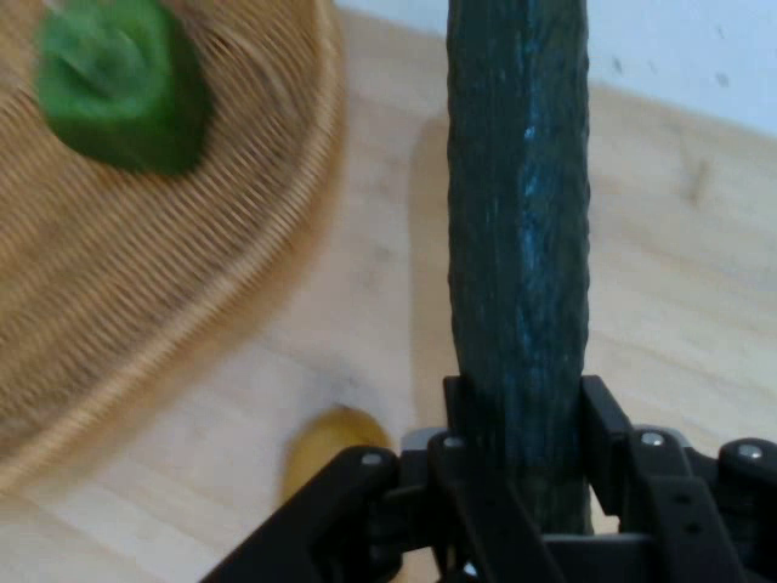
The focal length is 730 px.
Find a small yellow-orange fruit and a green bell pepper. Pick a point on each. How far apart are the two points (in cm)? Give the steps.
Small yellow-orange fruit: at (327, 442), depth: about 31.0 cm
Green bell pepper: at (115, 85), depth: about 33.5 cm
Offset in the image plane: about 18.5 cm
Depth offset = 33.5 - 31.0 = 2.5 cm
Straight-line distance = sqrt(offset in the image plane^2 + depth offset^2) = sqrt(18.5^2 + 2.5^2) = 18.7 cm
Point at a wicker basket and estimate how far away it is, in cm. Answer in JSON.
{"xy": [147, 292], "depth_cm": 39.1}
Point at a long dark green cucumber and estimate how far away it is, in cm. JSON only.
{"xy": [520, 231], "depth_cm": 15.6}
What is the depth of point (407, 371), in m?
0.37
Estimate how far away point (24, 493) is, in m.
0.39
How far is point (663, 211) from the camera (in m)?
0.37
